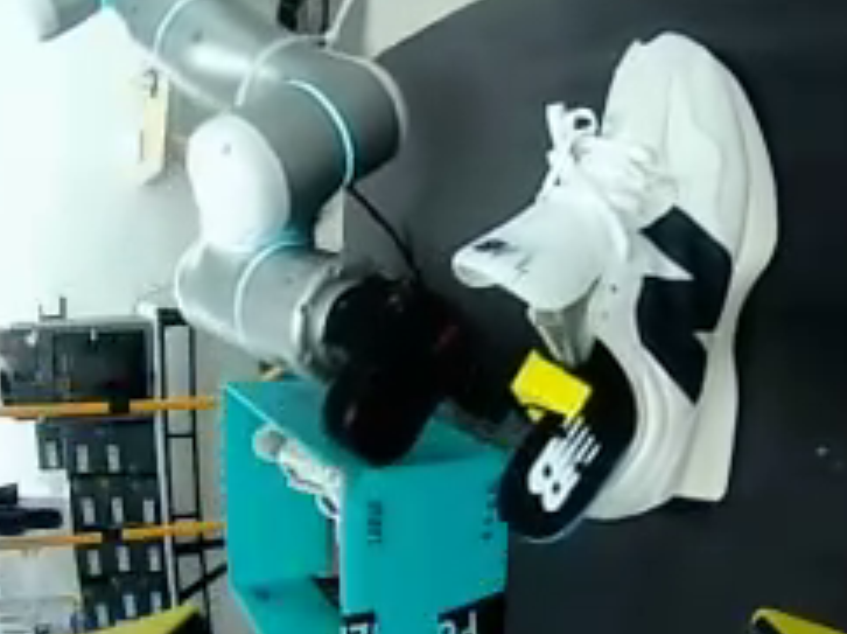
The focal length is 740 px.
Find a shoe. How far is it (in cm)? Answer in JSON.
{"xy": [642, 243], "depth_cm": 39.3}
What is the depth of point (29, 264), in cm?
278.0
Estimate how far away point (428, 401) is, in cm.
47.6
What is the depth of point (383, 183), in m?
0.820
